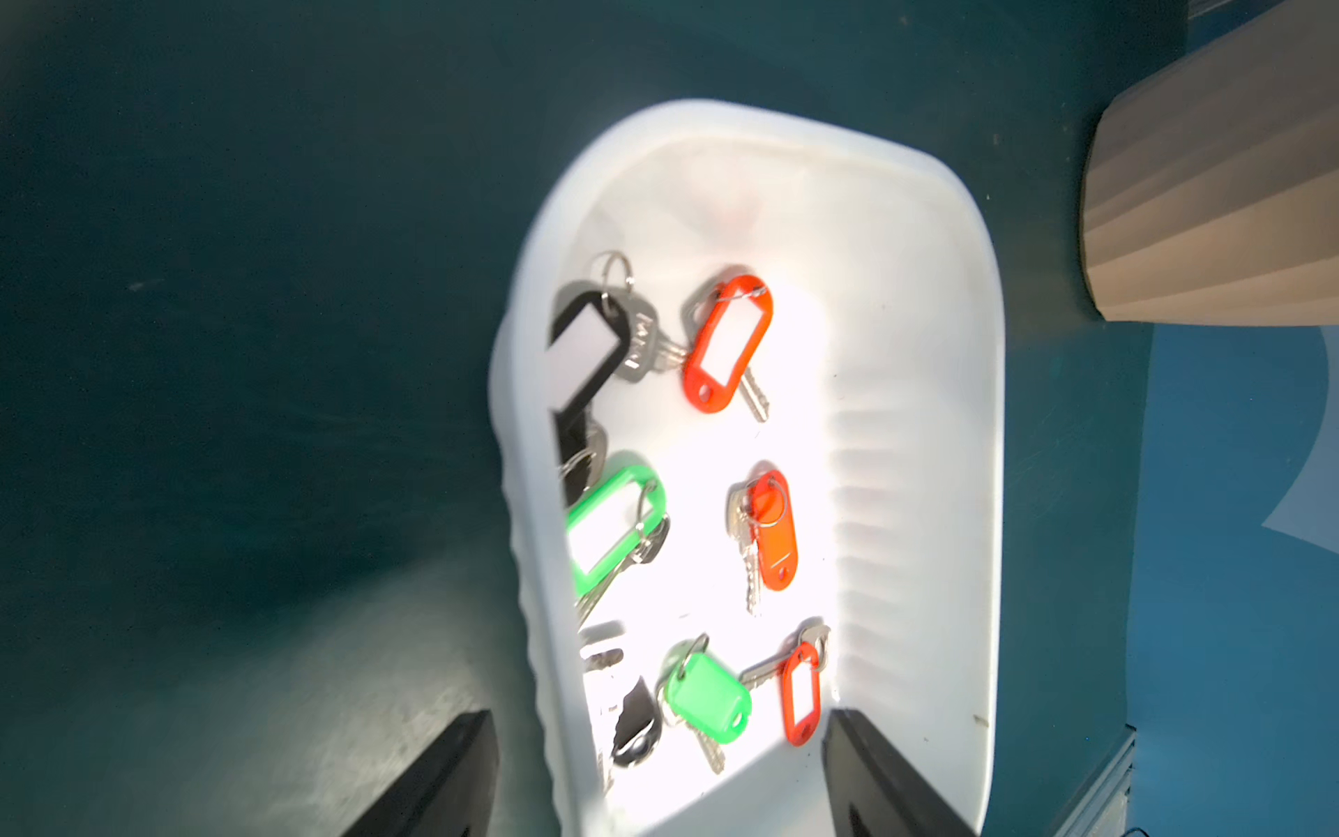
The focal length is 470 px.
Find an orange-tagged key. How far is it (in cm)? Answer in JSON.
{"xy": [736, 323], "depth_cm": 16.2}
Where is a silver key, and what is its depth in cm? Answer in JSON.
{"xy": [648, 550], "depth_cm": 15.9}
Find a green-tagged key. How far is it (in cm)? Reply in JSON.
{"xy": [607, 533], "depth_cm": 14.8}
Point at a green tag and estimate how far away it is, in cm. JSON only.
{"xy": [708, 699], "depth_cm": 17.6}
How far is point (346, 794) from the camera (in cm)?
12.2
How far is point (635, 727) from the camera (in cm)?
16.3
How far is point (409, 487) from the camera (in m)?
0.123
